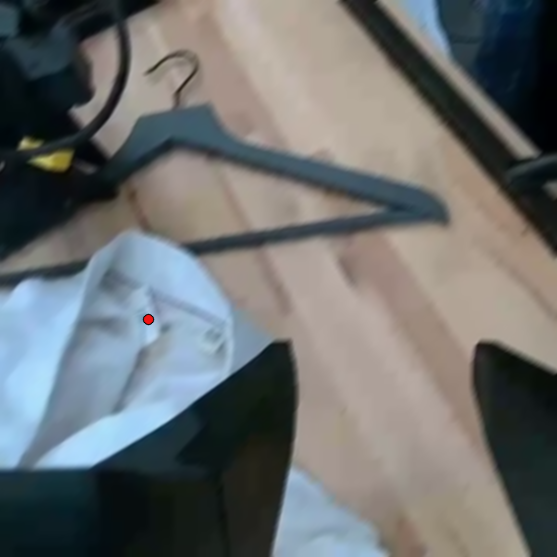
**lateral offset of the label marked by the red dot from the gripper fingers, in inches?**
Left: 6.0 in.

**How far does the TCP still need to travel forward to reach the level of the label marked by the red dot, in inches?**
9.3 in.

